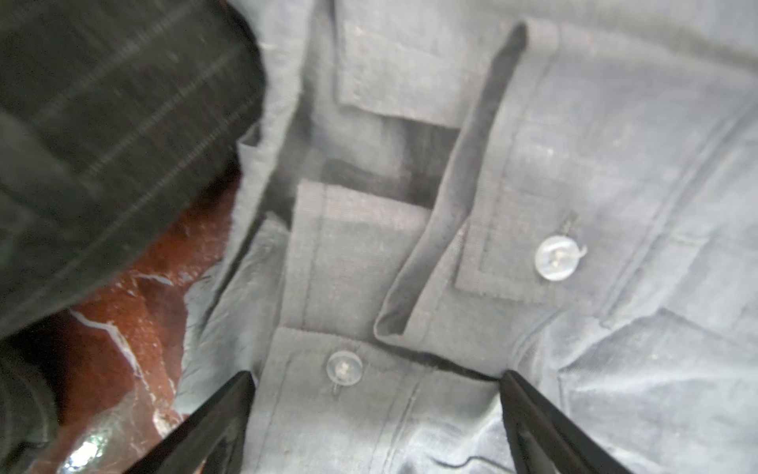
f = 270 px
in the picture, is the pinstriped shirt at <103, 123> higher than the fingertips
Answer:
yes
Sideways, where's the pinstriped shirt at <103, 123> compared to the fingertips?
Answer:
left 6.3 cm
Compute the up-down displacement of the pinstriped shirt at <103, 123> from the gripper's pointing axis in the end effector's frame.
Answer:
up 8.2 cm
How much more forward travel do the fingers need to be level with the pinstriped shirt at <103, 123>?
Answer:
0.5 cm
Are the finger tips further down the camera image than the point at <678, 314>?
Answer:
yes
